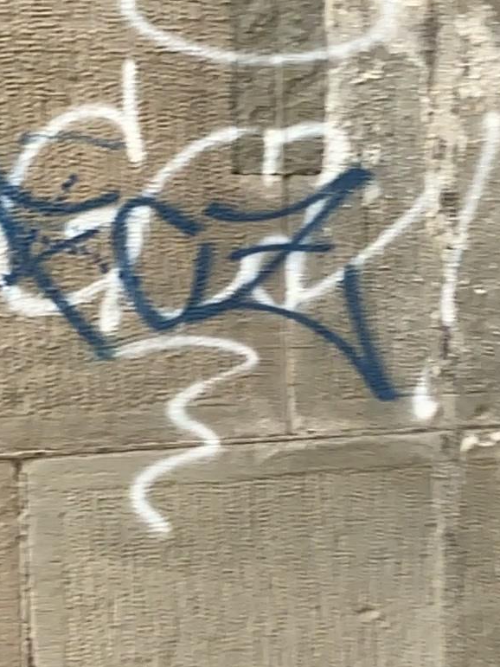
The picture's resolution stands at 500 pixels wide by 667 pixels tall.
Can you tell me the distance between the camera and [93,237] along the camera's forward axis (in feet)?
7.95

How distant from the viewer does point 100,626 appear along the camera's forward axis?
2.45m

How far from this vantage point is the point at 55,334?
94.6 inches

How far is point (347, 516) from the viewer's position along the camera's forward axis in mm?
2619

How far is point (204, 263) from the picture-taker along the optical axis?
2.50 meters

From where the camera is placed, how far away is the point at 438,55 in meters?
2.66

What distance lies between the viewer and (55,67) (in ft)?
7.84

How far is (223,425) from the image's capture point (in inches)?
99.2

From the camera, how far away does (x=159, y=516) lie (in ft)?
8.15
